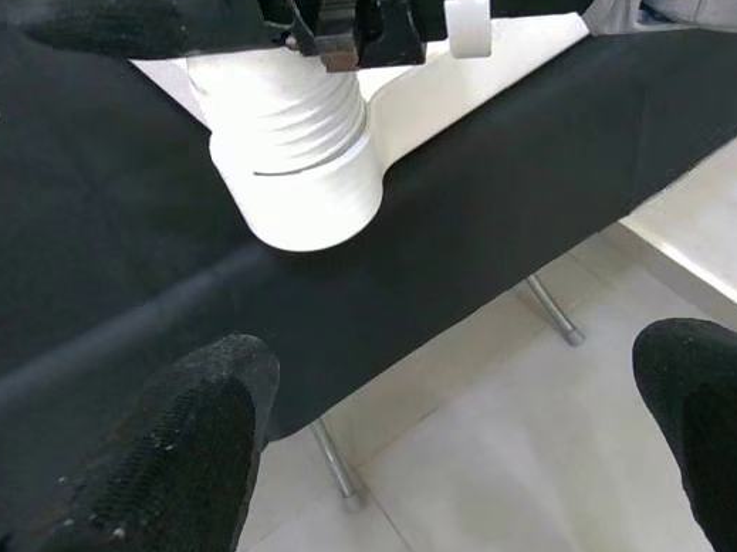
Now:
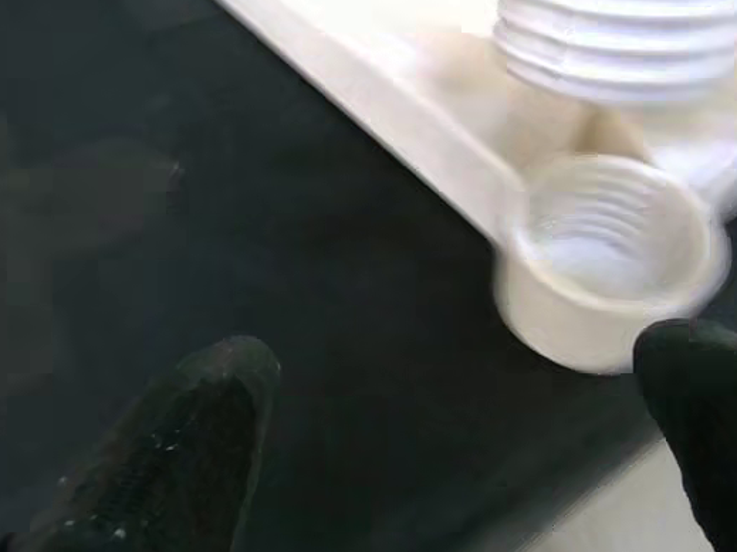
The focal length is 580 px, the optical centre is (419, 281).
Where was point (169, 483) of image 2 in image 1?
on the gripper
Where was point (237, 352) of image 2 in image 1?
on the gripper
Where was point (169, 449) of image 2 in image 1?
on the gripper
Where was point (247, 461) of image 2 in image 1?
on the gripper
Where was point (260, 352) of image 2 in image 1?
on the gripper
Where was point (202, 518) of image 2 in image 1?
on the gripper
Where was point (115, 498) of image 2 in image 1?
on the gripper
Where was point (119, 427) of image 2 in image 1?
on the gripper
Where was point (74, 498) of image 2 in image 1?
on the gripper
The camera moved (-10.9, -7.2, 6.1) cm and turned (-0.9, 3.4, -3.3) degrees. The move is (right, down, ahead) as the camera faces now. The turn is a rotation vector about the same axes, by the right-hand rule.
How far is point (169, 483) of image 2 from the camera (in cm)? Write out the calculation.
Same point in image 1: it moves with the camera, so can't triangulate
Depth by eye ~ 6.5 cm
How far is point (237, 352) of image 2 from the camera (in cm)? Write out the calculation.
Same point in image 1: it moves with the camera, so can't triangulate
Depth by eye ~ 8.5 cm
